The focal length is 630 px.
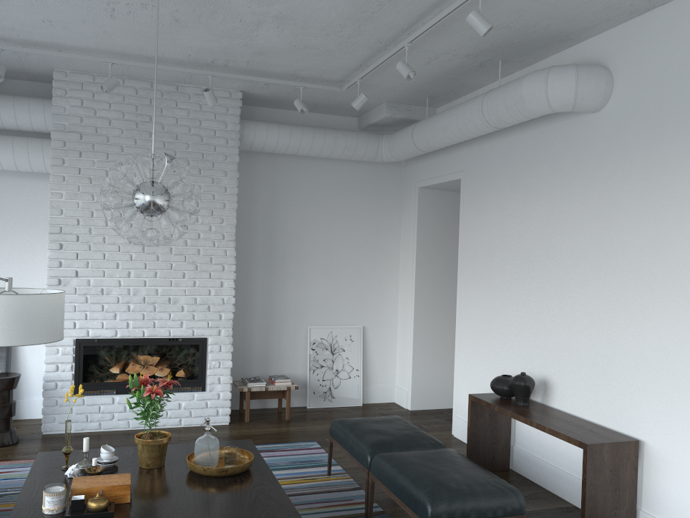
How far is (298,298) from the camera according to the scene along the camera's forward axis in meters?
6.94

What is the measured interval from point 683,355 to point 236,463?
261 cm

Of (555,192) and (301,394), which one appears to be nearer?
(555,192)

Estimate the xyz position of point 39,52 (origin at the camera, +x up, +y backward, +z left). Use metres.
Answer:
(1.59, -4.91, 2.36)

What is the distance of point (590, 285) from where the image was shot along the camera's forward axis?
4.31m

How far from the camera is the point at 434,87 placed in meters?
5.76

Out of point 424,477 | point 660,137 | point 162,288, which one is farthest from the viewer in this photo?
point 162,288

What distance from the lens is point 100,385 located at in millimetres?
5750

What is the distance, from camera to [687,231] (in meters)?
3.57

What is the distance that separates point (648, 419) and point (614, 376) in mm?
353

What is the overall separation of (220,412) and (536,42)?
425 cm

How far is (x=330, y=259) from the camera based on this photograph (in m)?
7.05

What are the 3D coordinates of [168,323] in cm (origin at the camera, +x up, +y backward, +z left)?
(-60, -593, 165)

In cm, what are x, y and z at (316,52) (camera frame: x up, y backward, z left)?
(159, -491, 22)

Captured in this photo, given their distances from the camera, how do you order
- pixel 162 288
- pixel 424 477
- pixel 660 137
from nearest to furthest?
pixel 424 477
pixel 660 137
pixel 162 288

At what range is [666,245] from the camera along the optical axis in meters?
3.71

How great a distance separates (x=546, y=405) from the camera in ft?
15.5

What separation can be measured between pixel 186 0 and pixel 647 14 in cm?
286

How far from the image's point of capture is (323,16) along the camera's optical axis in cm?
416

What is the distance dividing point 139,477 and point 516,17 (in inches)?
141

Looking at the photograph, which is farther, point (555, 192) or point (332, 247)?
point (332, 247)

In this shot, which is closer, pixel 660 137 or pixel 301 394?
pixel 660 137

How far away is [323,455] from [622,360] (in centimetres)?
249
